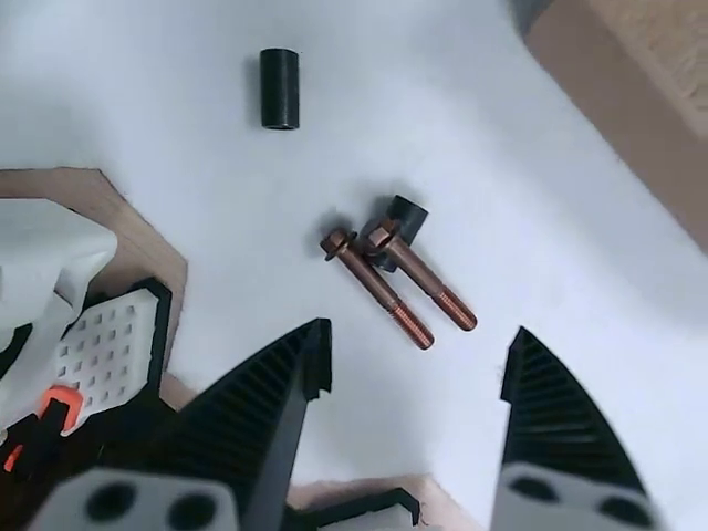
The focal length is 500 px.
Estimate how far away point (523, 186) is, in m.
0.23
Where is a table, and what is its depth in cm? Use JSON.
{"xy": [465, 100], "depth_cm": 22.5}
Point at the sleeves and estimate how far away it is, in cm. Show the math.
Position in the image: (282, 87)
Edge pixels: (279, 48), (279, 129)
Size in the image = 129 - 48 = 81 px
Actual size ≈ 3.4 cm
Distance from the camera = focal length · actual size / size in the image = 500 · 3.4 / 81 = 21.0 cm
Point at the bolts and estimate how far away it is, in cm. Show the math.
Position in the image: (382, 290)
Edge pixels: (330, 233), (418, 347)
Size in the image = √((418 - 330)² + (347 - 233)²) = 144 px
Actual size ≈ 6.9 cm
Distance from the camera = focal length · actual size / size in the image = 500 · 6.9 / 144 = 24.0 cm
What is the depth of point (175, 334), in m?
0.25
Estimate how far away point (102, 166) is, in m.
0.24
